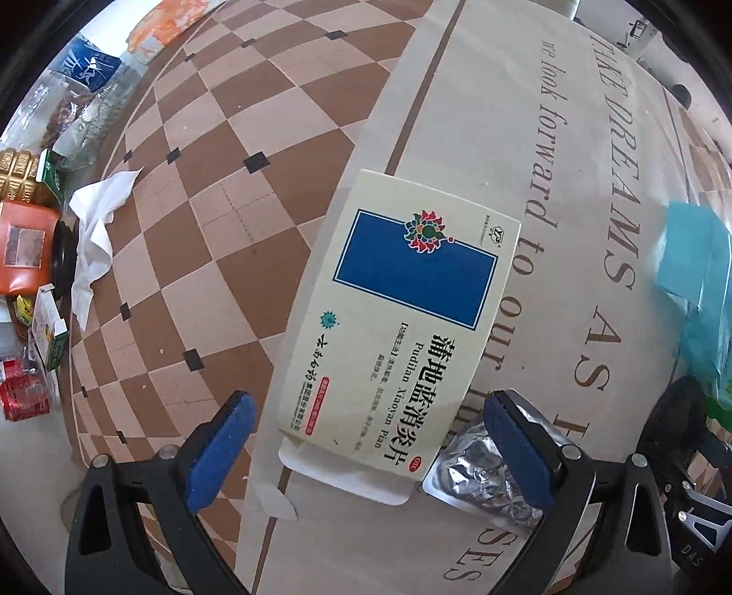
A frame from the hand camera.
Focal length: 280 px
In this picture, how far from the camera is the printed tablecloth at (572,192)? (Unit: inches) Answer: 4.0 inches
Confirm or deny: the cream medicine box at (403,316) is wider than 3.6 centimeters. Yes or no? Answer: yes
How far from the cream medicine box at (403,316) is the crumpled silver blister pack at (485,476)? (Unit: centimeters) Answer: 8.1 centimeters
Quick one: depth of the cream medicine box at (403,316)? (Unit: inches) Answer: 3.7 inches
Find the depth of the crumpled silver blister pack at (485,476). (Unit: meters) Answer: 0.099 meters
